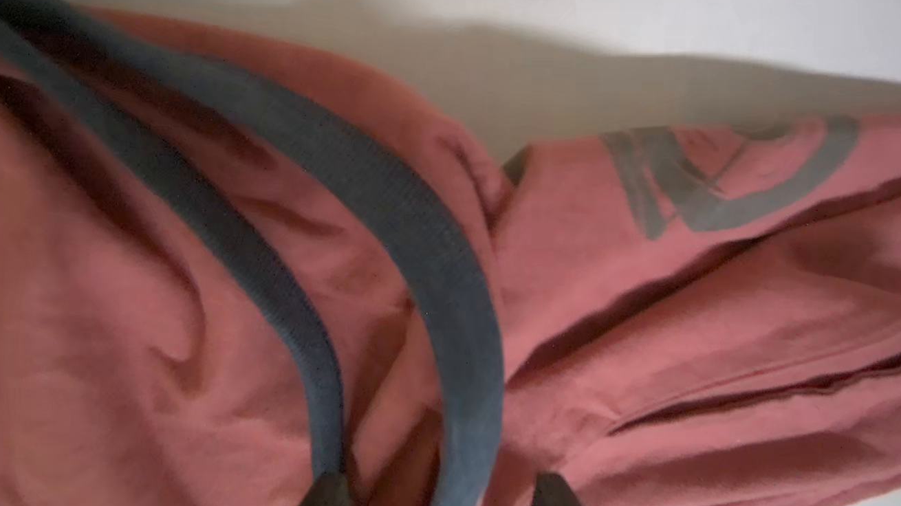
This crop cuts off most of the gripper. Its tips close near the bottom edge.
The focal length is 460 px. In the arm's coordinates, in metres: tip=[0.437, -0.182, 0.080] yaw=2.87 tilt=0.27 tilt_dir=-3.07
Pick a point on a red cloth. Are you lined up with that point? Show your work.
Red cloth: pixel (47, 464)
Where the gripper would land: (392, 346)
Error right in the image ≈ -0.099 m
Error up in the image ≈ -0.021 m
Image right, in the arm's axes = (cos(yaw), sin(yaw)) = (cos(2.87), sin(2.87)) = (-0.963, 0.268)
Image up, in the arm's axes = (-sin(yaw), cos(yaw)) = (-0.268, -0.963)
Move = error right × image right + error up × image up = -0.099 × (-0.963, 0.268) + (-0.021) × (-0.268, -0.963) = (0.101, -0.006) m
Goal = tip + move = (0.437, -0.182) + (0.101, -0.006) = (0.538, -0.188) m
Length of the move = √(0.101² + (-0.006)²) = 0.101 m
Lined up (within 0.02 m)? 0.101 ≥ 0.02, so no
